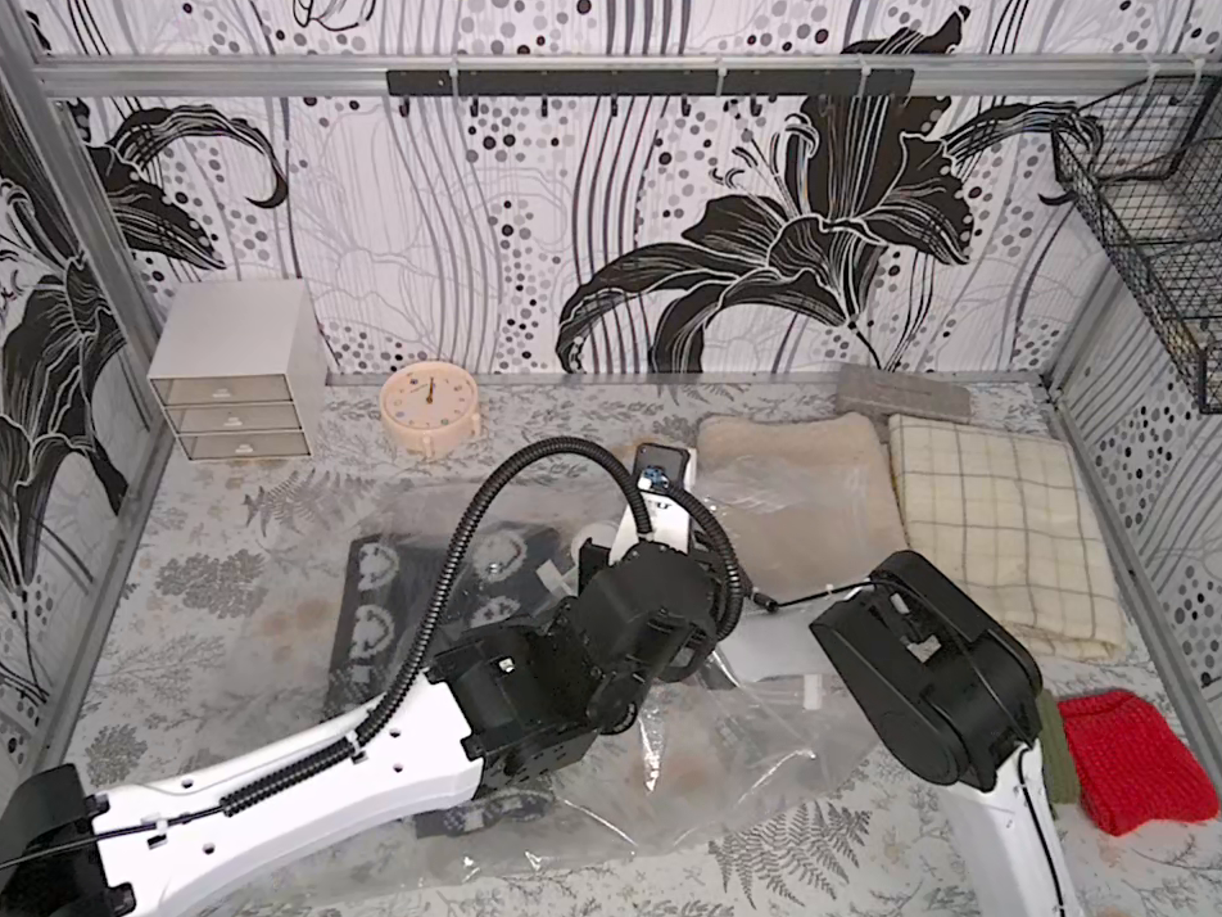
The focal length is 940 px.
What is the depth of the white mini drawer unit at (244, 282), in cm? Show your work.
Edge pixels: (179, 280), (309, 283)
Physical span ≈ 16.3 cm
Span in pixels = √((309 − 179)² + (283 − 280)²) = 130 px
Distance = focal length × physical span / span in pixels = 940 × 16.3 / 130 = 117.9 cm
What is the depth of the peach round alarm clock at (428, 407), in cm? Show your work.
Edge pixels: (378, 407), (478, 407)
Physical span ≈ 12.4 cm
Span in pixels = 478 − 378 = 100 px
Distance = focal length × physical span / span in pixels = 940 × 12.4 / 100 = 116.6 cm
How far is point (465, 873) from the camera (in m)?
0.773
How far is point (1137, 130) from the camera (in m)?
0.986
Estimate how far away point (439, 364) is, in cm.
125.0
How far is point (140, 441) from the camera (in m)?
1.231
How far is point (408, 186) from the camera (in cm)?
105.9
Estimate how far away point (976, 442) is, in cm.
109.2
